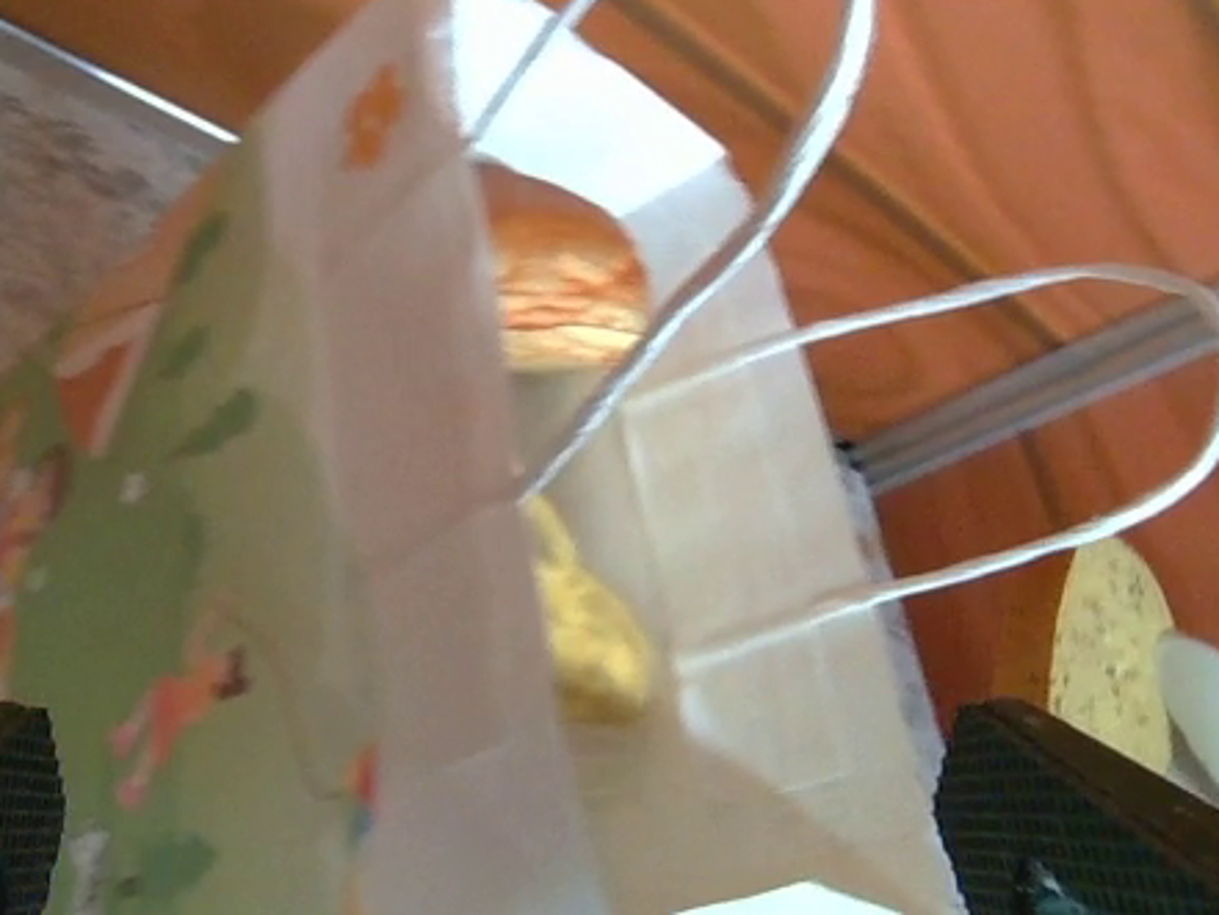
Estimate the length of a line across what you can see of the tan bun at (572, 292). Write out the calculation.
True size ≈ 4.4 cm
Edges: (557, 189), (583, 367)
Apparent size = sqrt((583 - 557)^2 + (367 - 189)^2) = 180 px
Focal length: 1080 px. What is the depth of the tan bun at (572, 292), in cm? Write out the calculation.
Depth = focal length * true size / apparent size = 1080 * 4.4 / 180 = 26.4 cm
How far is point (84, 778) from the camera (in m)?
0.249
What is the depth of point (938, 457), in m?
0.939
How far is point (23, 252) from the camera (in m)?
0.450
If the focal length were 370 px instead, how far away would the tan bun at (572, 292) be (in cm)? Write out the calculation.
Depth = focal length * true size / apparent size = 370 * 4.4 / 180 = 9.0 cm
